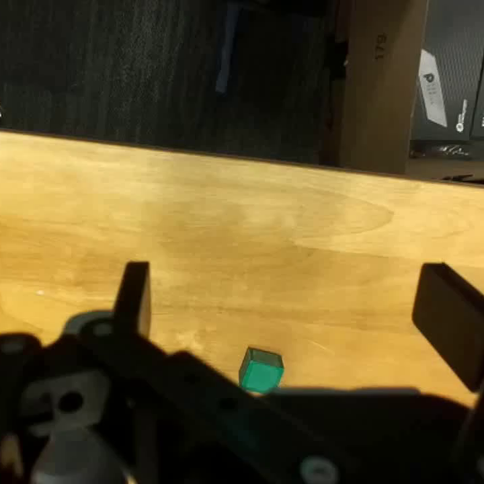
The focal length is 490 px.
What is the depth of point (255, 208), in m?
0.445
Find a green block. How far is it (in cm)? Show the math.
Pixel: (261, 375)
Edge pixels: (240, 366), (282, 376)
Size in pixels = sqrt((282 - 240)**2 + (376 - 366)**2) = 43 px
Real size ~ 4.1 cm
Distance from the camera = focal length * real size / size in pixels = 490 * 4.1 / 43 = 46.7 cm
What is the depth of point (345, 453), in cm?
7.2
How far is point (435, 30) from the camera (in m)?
0.944
